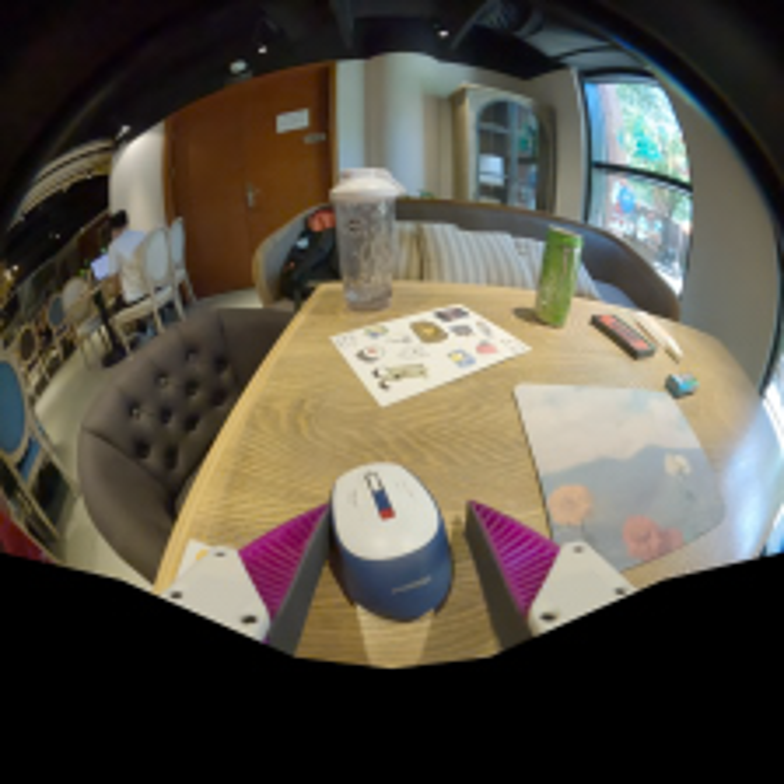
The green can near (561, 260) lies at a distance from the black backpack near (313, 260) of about 98.3 cm.
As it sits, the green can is 14.0 cm tall.
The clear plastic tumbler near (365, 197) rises 20.6 cm from the tabletop.
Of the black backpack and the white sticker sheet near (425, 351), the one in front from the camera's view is the white sticker sheet.
